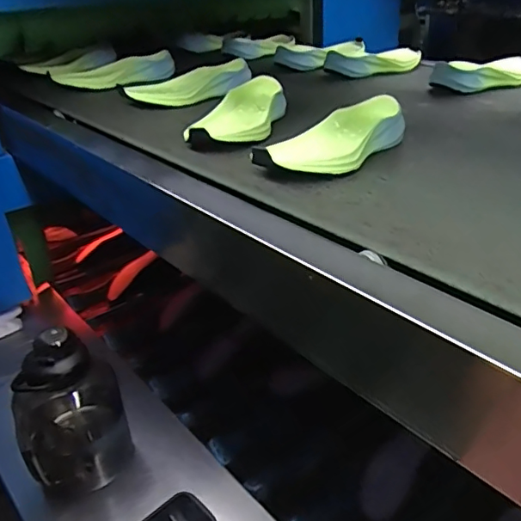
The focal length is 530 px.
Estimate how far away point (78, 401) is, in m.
0.654
